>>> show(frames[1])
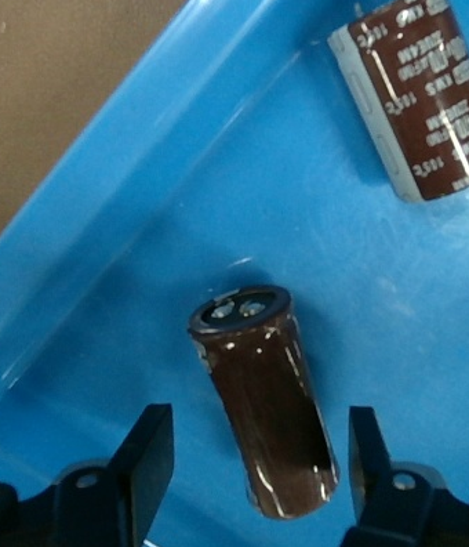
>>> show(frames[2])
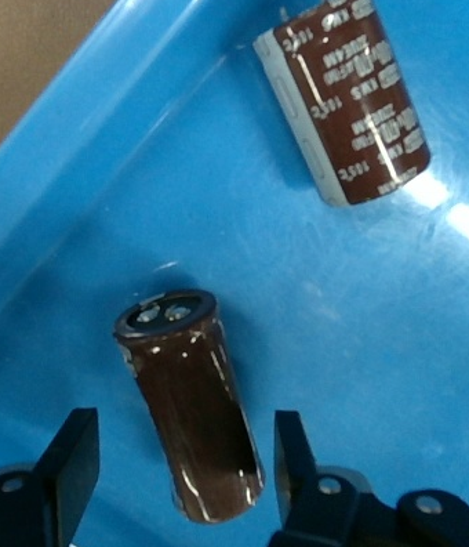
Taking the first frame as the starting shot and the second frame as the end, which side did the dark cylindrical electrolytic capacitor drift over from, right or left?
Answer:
right
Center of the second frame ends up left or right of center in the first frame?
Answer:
right
